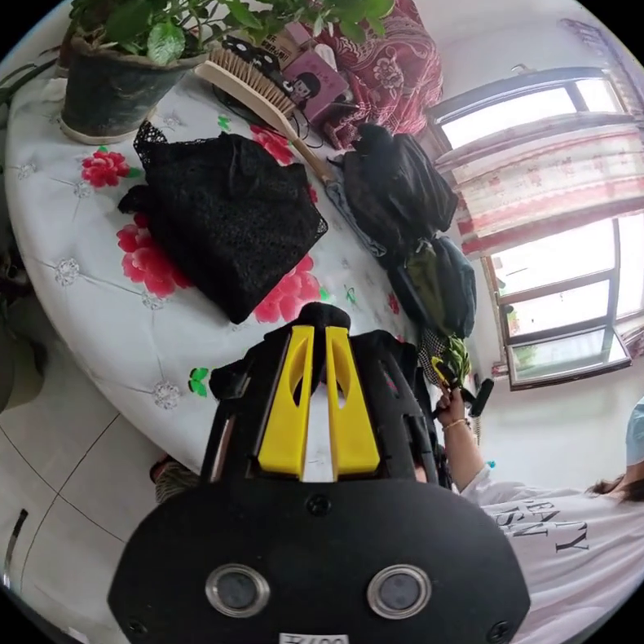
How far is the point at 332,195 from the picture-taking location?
622 millimetres

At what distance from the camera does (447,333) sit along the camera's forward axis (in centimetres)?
82.9

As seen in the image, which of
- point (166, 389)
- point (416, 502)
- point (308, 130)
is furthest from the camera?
point (308, 130)

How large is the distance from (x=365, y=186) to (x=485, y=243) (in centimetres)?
156.4

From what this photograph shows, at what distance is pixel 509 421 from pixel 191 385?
2944mm

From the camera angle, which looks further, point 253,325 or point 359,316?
point 359,316

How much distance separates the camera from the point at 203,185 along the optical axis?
0.254 meters

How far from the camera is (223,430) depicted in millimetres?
67

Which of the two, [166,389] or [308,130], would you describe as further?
[308,130]

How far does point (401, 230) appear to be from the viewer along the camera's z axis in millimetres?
711

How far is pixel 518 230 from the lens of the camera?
4.481 feet

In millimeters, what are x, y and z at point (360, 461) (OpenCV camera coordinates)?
(12, 41, 60)

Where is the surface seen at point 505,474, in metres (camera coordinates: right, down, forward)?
(1.837, 1.510, 1.518)

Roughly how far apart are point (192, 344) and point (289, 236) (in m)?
0.226

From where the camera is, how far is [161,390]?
0.742ft

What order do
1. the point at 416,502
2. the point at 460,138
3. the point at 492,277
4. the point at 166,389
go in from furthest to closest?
the point at 492,277
the point at 460,138
the point at 166,389
the point at 416,502

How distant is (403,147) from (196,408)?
0.770m

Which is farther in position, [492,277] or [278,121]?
[492,277]

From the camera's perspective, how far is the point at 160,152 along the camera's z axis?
0.227 m

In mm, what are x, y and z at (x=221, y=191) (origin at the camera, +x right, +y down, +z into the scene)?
(-140, -182, 273)

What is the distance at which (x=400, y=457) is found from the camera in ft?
0.198

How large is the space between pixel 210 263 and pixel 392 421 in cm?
28.1
